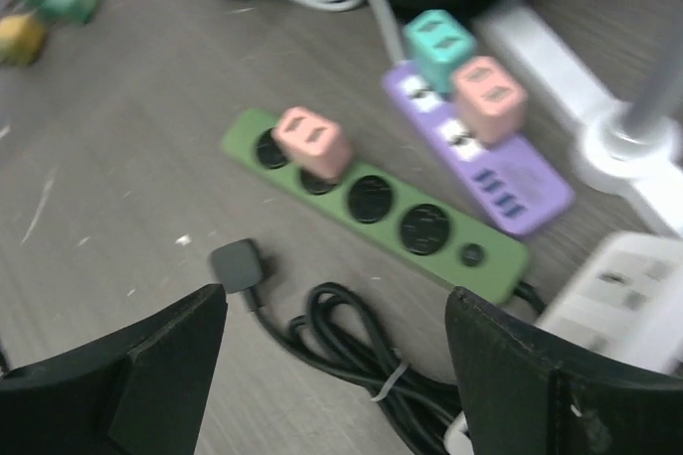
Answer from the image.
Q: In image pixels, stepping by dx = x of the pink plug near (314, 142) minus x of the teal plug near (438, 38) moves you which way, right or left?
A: Left.
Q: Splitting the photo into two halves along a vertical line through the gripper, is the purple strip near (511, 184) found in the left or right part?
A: Right.
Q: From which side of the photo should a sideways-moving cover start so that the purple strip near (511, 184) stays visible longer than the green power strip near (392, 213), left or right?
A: Left.
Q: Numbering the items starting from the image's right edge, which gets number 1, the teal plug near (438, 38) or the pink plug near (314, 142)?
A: The teal plug.
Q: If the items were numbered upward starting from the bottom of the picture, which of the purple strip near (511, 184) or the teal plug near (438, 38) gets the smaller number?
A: The purple strip.
